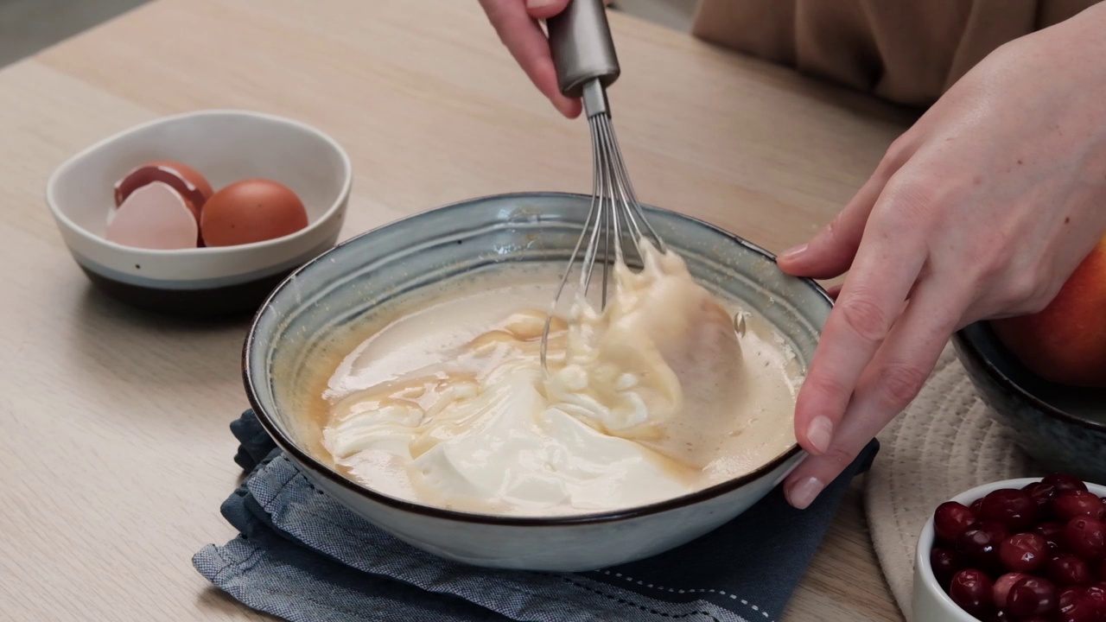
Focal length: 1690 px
**Question:** Depth estimate for the brown egg near x=251, y=213, please. In cm, please.
**Answer:** 81.2 centimeters

**Question:** How far does the camera sit from the cracked eggshell near x=169, y=177 in cm?
**Answer:** 83.8 centimeters

**Question:** How far off is the blue denim napkin near x=414, y=582 from whoever took this picture in cm?
**Answer:** 65.5 centimeters

**Question:** Please report the distance between the lens and the woven placemat near x=933, y=467. In cm, please.
**Answer:** 70.6 centimeters

**Question:** the spot at x=70, y=186 vs the spot at x=613, y=484, which is further away
**Answer:** the spot at x=70, y=186

**Question:** How far are the cracked eggshell near x=169, y=177 and the brown egg near x=251, y=213 from each other in cm?
**Answer:** 5.6 centimeters

